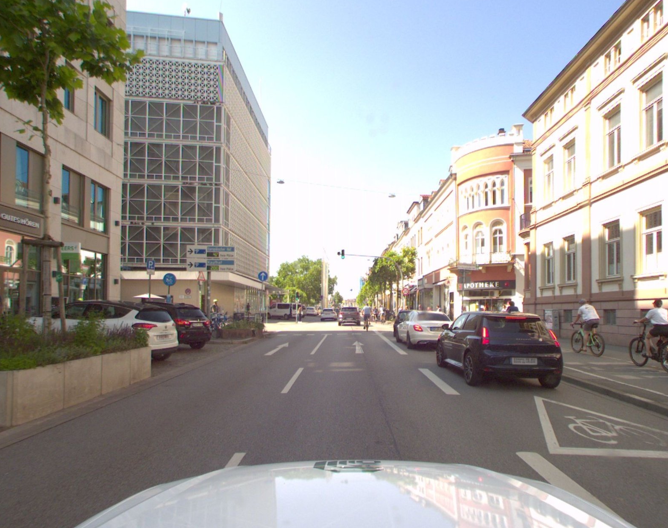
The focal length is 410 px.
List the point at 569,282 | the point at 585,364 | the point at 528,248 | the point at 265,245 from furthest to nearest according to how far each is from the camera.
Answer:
the point at 265,245, the point at 528,248, the point at 569,282, the point at 585,364

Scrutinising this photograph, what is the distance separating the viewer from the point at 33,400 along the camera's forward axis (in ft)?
18.8

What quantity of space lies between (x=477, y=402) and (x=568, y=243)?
1591 cm

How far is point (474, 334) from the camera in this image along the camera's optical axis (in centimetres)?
811

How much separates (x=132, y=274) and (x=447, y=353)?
1421 inches

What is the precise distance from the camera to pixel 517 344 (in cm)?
724

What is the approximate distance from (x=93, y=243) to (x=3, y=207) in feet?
18.7

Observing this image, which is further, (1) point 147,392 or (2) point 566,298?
(2) point 566,298

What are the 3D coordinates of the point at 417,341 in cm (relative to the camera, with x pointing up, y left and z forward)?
(-275, -297, 1442)

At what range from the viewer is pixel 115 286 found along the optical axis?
23757mm

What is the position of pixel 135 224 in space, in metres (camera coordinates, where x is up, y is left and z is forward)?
(3.79, 19.64, 41.74)

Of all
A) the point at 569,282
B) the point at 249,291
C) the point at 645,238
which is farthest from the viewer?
the point at 249,291

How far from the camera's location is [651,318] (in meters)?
9.54

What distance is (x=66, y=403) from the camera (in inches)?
250

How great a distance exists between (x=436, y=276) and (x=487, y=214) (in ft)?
42.6

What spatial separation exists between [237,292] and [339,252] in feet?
64.2

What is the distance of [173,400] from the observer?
6775mm

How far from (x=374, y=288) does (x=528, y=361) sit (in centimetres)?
6474

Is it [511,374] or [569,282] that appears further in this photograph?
[569,282]

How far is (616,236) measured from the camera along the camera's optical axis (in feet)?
56.5

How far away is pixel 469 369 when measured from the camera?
7.77m

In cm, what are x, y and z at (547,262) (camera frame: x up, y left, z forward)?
(2, -1105, 2116)

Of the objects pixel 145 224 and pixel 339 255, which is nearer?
pixel 339 255
